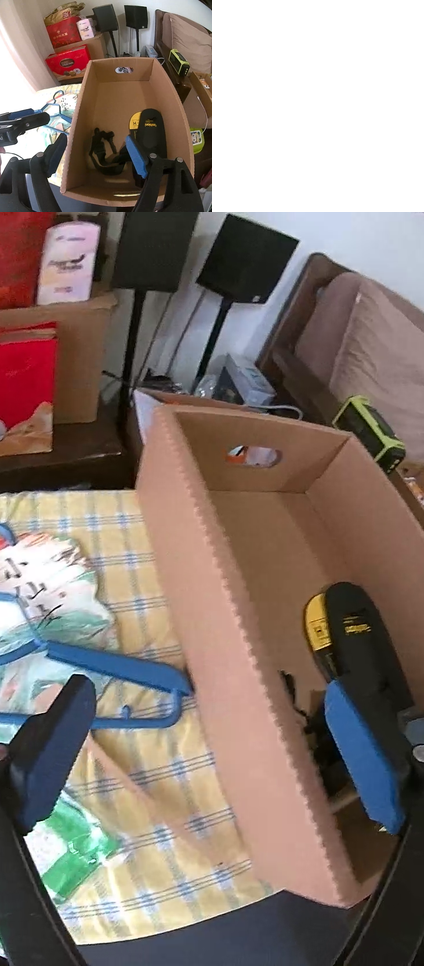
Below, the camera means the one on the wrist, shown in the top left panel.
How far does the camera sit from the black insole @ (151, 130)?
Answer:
25.9 cm
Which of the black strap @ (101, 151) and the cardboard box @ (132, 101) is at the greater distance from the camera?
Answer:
The cardboard box
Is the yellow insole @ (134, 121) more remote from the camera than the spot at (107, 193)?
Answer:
Yes
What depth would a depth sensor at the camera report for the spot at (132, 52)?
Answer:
98.2 cm
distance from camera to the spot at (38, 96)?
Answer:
44.6 cm
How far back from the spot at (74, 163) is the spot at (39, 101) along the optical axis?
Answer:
25.5 cm
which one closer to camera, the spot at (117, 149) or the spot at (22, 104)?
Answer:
The spot at (117, 149)
